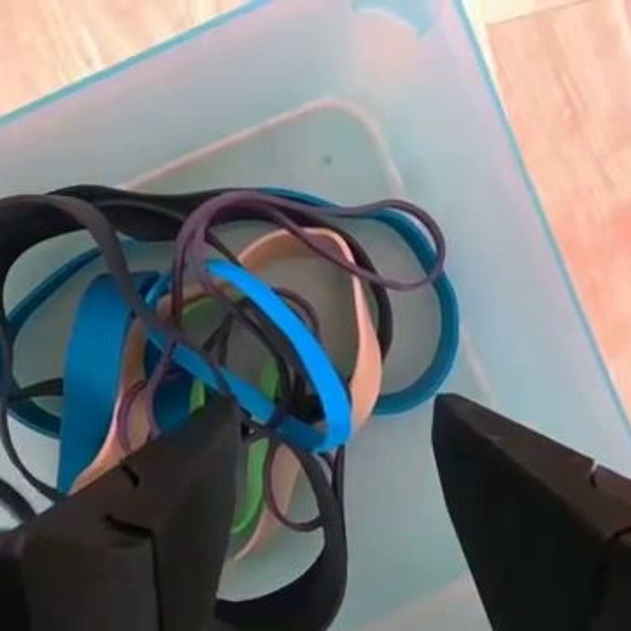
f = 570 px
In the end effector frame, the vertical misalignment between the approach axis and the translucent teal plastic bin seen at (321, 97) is 6 centimeters up.
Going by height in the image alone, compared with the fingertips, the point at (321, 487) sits lower.
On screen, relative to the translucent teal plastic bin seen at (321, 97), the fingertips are lower.
